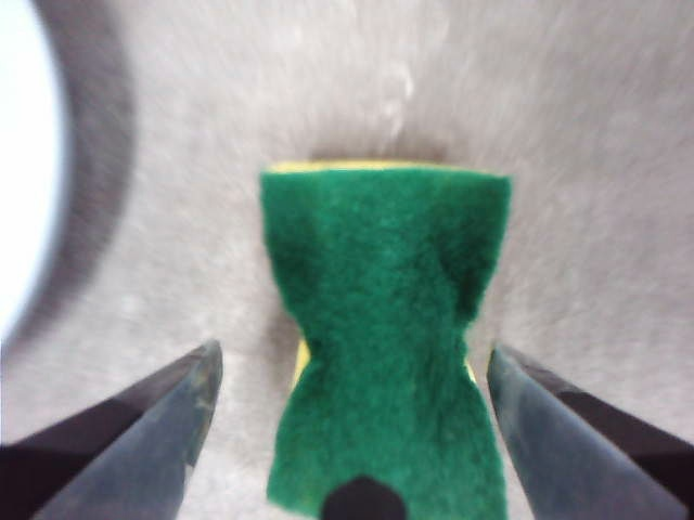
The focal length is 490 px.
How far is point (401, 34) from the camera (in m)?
0.169
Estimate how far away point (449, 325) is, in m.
0.138
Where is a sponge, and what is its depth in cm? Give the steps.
Pixel: (384, 248)
Endpoints: (382, 482), (386, 163)
Size in the image = sqrt((386 - 382)^2 + (482 - 163)^2) = 319 px
Physical size: about 8.7 cm
Depth = focal length * physical size / size in the image = 490 * 8.7 / 319 = 13.4 cm
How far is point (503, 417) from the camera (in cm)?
12.1
